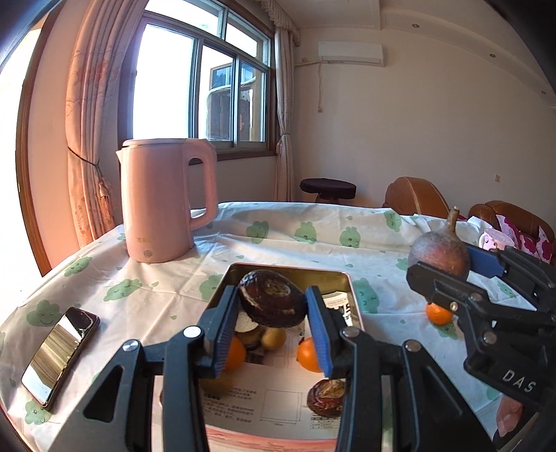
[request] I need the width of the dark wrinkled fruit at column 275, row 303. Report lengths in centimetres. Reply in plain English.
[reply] The dark wrinkled fruit at column 275, row 303 is approximately 4.1 centimetres in width.
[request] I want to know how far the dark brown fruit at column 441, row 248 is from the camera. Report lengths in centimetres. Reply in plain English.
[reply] The dark brown fruit at column 441, row 248 lies at roughly 9.5 centimetres from the camera.
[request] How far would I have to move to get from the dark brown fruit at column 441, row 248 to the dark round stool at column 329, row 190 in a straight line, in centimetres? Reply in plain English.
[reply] The segment joining the dark brown fruit at column 441, row 248 and the dark round stool at column 329, row 190 has a length of 198.8 centimetres.
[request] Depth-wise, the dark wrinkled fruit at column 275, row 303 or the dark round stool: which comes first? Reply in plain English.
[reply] Of the dark wrinkled fruit at column 275, row 303 and the dark round stool, the shallower in depth is the dark wrinkled fruit.
